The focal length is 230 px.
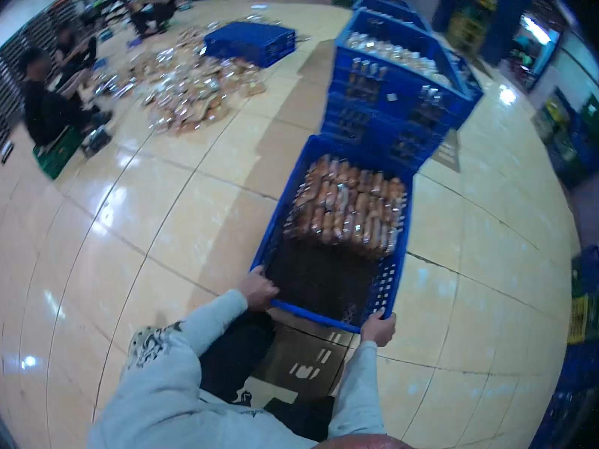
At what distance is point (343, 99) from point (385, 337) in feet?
2.20

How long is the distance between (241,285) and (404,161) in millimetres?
666

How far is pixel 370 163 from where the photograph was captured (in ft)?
2.53

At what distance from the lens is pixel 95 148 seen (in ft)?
3.01

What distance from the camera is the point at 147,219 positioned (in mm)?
795

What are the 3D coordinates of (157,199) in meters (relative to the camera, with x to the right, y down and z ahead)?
(-0.590, -0.107, 0.827)

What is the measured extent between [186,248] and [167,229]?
0.379 ft

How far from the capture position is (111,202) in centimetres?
82.8

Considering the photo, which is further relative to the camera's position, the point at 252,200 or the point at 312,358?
the point at 252,200

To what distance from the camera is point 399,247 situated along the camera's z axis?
0.65m

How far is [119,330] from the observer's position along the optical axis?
62.4 cm

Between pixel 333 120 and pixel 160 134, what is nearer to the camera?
pixel 333 120

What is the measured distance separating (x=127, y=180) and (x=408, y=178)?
122.6 cm

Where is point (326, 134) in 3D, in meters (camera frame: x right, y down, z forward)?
(0.095, -0.303, 0.731)

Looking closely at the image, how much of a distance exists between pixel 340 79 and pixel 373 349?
71.0 cm

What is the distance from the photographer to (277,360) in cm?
64.7

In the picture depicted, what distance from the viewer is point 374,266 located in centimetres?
75.8

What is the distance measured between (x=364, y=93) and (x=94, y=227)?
126.0cm

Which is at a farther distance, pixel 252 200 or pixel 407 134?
pixel 252 200

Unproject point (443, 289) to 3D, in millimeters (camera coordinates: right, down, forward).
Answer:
(583, 255, 764)

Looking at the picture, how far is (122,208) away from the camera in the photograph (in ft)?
2.67
